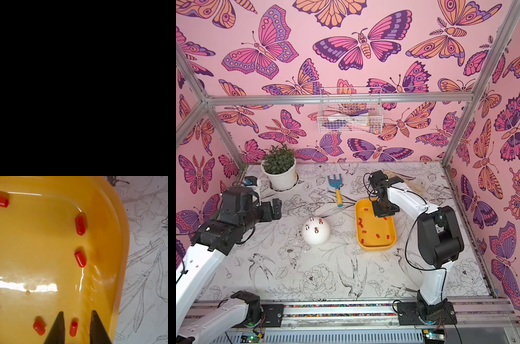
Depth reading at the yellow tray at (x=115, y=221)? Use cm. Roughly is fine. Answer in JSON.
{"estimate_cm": 8}
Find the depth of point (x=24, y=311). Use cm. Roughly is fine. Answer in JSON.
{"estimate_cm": 17}
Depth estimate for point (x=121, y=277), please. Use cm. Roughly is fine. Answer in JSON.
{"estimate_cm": 10}
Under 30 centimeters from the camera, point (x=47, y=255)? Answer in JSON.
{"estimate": true}
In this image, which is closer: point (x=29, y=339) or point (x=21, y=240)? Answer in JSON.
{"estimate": "point (x=21, y=240)"}
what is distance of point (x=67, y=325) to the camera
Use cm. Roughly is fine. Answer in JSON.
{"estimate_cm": 19}
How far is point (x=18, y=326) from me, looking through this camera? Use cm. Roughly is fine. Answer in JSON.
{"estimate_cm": 17}
